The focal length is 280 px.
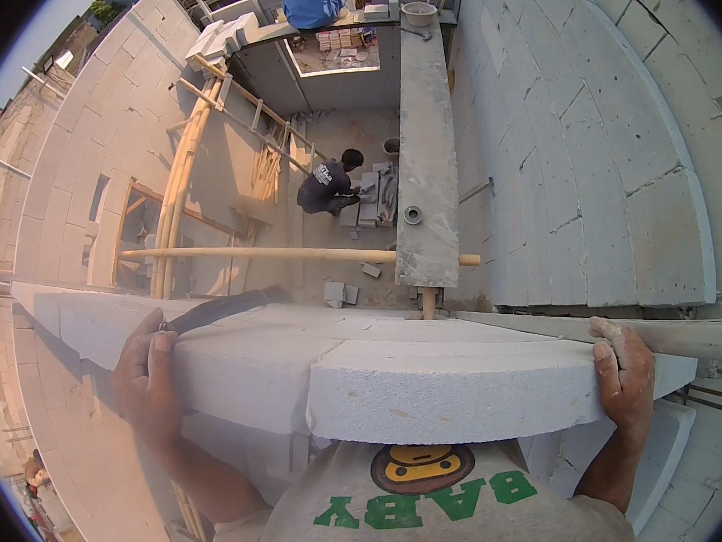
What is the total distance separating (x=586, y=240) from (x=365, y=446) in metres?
0.747

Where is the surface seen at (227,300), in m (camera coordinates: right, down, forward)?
(-0.208, 0.045, 0.396)

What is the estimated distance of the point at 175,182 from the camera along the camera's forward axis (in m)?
1.758

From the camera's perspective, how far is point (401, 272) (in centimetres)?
128.8

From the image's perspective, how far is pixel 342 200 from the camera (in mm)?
2788

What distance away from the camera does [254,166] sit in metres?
3.678

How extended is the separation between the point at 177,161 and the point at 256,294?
2.075 metres

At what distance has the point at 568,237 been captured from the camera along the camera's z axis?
0.678 meters

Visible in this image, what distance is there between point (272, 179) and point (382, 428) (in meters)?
4.051

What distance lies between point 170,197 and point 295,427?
7.206 ft

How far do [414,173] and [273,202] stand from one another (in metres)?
2.853

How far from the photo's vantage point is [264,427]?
0.751 feet

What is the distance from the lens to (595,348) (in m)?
0.196

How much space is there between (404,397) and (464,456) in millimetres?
108

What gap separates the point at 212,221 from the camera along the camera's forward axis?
10.092 feet

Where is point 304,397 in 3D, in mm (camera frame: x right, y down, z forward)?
(-52, 115, 231)

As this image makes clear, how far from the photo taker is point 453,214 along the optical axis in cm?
130.4

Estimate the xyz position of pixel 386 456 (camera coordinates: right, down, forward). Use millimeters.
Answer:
(26, 203, 254)
